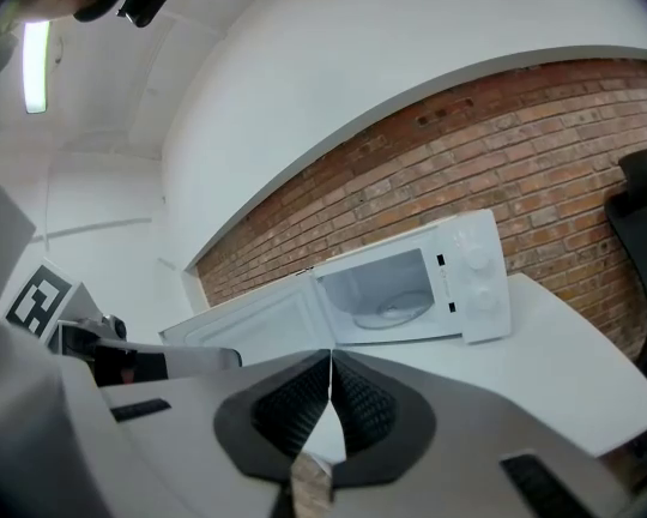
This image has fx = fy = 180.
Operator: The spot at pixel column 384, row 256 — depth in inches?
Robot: 15.0 in.
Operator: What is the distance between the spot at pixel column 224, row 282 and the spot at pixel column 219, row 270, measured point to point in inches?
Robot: 4.7 in.
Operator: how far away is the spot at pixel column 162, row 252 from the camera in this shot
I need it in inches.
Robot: 67.3 in.
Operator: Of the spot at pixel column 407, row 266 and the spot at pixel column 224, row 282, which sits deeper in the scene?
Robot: The spot at pixel column 224, row 282.
